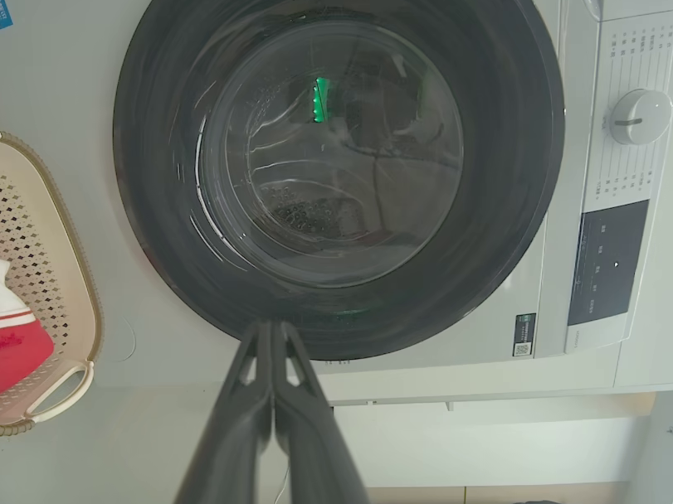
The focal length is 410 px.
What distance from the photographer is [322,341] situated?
0.504m

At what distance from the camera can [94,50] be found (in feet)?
1.403

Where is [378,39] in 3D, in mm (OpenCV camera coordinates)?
(42, -220, 450)

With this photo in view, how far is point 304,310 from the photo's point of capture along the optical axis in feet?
1.709

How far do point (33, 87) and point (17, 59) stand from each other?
33 mm

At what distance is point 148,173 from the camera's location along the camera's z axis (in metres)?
0.444

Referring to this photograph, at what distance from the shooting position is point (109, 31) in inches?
16.60

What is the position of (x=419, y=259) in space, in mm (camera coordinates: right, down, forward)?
(98, 10, 511)

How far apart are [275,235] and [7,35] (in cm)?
38.6

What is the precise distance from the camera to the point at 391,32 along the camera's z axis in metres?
0.444

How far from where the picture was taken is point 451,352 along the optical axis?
588 millimetres

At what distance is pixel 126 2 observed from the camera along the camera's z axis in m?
0.413

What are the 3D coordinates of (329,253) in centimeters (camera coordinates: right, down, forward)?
(-1.0, 0.2, 54.0)

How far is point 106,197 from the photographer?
19.37 inches

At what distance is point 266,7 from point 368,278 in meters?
0.323

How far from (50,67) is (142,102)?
0.441ft
